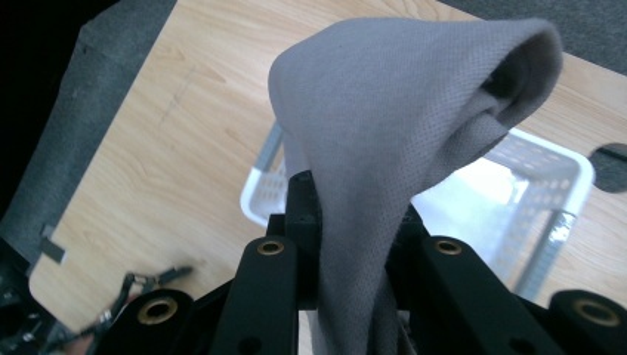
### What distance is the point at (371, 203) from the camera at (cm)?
approximately 7.4 cm

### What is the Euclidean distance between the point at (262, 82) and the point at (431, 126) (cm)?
approximately 36.5 cm

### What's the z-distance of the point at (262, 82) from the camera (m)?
approximately 0.406 m

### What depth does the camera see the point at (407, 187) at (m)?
approximately 0.070 m

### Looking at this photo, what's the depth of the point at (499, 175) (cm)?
approximately 33.6 cm

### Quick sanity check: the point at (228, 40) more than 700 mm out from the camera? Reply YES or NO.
NO

